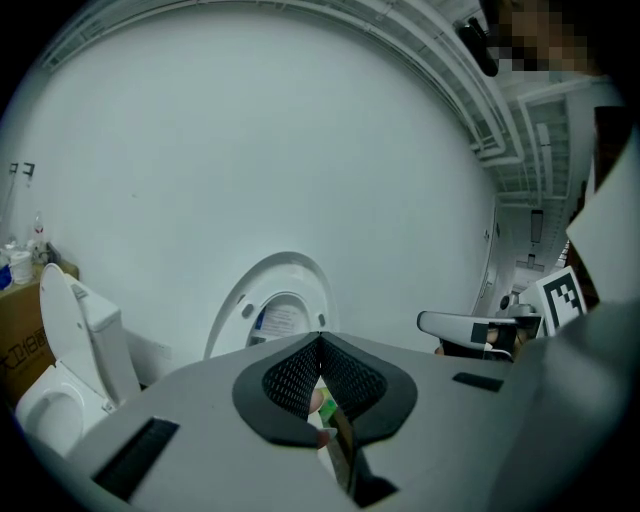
Question: which is nearer, the raised seat at <231, 306> or the spot at <268, 247>
Answer: the raised seat at <231, 306>

Question: which is nearer, the spot at <444, 175> or the spot at <293, 326>
Answer: the spot at <293, 326>

Question: which is nearer, the spot at <389, 228> or the spot at <276, 160>
Answer: the spot at <276, 160>

Question: What distance separates the spot at <282, 150> from the camera?
Answer: 478 mm

Question: How far from the camera would you say the spot at <307, 125> is?
Answer: 489 mm

Question: need distance the spot at <293, 326> to the raised seat at <231, 306>
Answer: 209 mm

